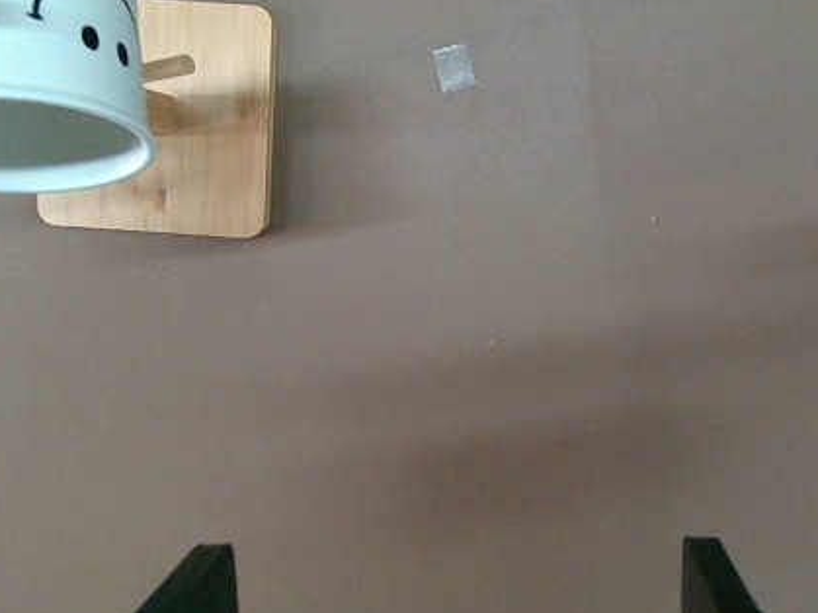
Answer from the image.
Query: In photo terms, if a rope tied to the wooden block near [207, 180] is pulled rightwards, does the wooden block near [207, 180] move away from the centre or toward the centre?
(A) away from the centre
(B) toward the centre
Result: B
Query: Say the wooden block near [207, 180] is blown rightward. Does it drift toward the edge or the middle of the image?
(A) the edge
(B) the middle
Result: B
